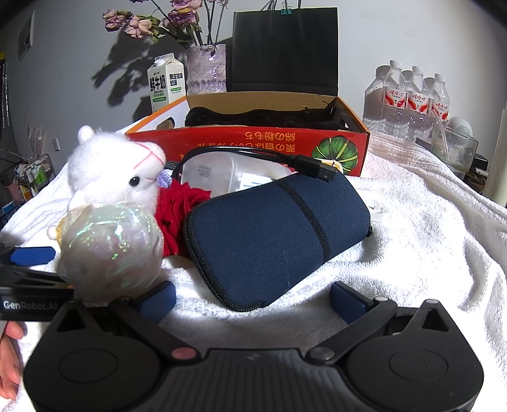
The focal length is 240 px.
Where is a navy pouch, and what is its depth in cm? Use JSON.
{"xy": [276, 238], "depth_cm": 13.0}
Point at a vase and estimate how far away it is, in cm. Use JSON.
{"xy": [206, 68], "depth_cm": 46.6}
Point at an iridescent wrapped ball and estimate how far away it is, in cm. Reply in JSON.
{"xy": [111, 250], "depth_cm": 8.3}
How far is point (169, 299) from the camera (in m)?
0.11
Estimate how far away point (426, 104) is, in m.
0.39
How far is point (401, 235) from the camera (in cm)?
18.3
